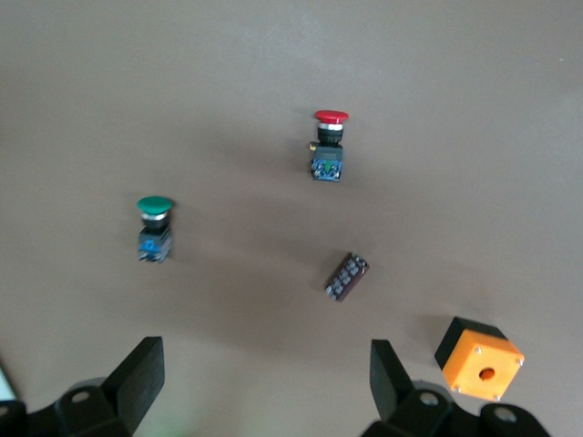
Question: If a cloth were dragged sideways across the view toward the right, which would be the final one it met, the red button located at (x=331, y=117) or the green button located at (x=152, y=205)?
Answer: the red button

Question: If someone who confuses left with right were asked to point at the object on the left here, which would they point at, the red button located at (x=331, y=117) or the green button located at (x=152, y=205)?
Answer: the red button

